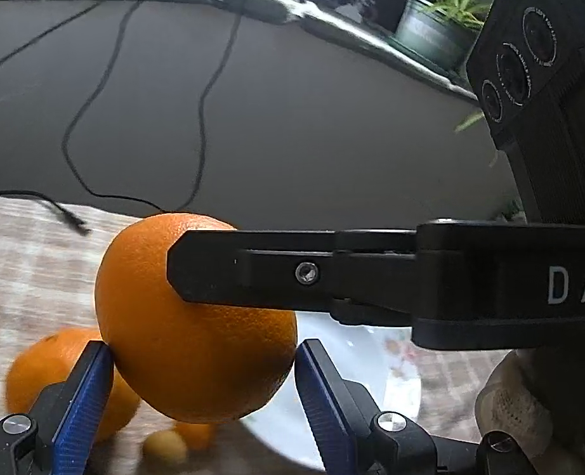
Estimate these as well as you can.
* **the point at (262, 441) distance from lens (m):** 0.192
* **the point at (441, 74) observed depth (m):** 0.625
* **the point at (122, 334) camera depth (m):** 0.103
